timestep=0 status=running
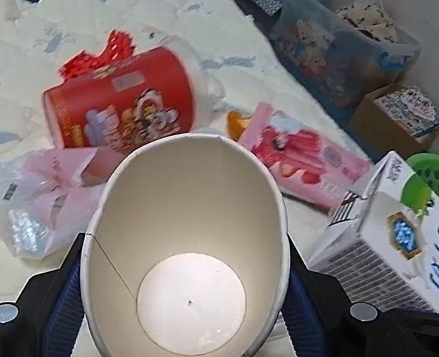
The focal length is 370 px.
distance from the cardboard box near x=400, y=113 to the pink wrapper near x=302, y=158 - 0.854 m
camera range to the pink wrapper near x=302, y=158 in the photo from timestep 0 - 0.309 m
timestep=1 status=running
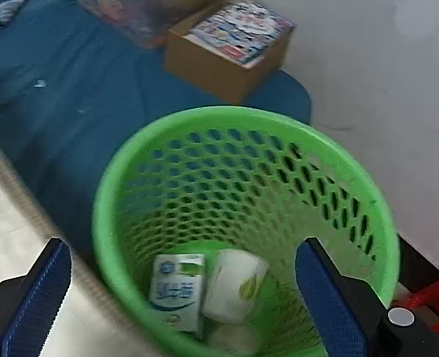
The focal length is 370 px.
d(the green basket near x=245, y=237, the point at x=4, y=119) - 0.527 m
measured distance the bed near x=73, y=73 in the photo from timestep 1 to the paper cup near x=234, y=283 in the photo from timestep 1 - 0.607 m
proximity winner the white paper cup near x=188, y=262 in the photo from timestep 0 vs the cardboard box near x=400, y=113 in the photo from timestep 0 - the white paper cup
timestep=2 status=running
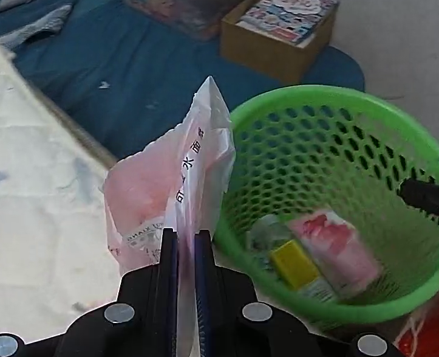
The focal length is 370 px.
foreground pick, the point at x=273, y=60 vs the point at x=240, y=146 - the point at x=240, y=146
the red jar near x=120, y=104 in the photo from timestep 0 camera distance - 0.252 m
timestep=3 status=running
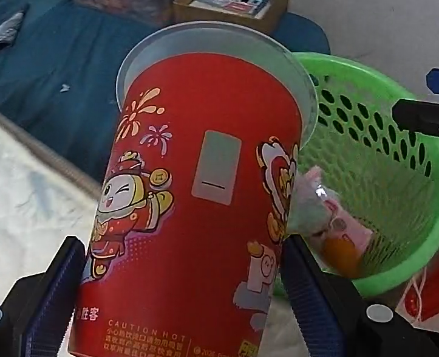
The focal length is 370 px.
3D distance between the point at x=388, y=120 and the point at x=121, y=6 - 0.763 m
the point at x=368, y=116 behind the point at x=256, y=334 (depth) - 0.302 m
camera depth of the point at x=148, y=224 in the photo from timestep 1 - 0.423 m
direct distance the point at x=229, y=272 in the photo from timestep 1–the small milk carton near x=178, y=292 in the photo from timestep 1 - 0.069 m
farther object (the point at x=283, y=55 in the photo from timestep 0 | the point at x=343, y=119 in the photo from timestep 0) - the point at x=283, y=55 in the photo from timestep 0
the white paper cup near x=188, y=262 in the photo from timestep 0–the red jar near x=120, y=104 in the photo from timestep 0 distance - 0.148 m
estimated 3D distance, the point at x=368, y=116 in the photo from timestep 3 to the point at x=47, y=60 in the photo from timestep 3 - 0.766 m
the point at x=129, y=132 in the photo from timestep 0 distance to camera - 0.265 m
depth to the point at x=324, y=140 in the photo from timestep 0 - 0.321 m
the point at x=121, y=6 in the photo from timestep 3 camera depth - 0.874 m
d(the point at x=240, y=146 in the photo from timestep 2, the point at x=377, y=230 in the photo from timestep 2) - 0.234 m
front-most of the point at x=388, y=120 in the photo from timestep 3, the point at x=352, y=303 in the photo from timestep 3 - the point at x=352, y=303 in the photo from timestep 3
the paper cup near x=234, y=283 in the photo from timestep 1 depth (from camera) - 0.437 m
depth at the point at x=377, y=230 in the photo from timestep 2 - 0.476 m
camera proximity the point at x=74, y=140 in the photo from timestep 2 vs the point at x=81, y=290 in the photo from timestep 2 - the point at x=81, y=290 in the photo from timestep 2
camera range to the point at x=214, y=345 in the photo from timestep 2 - 0.075 m
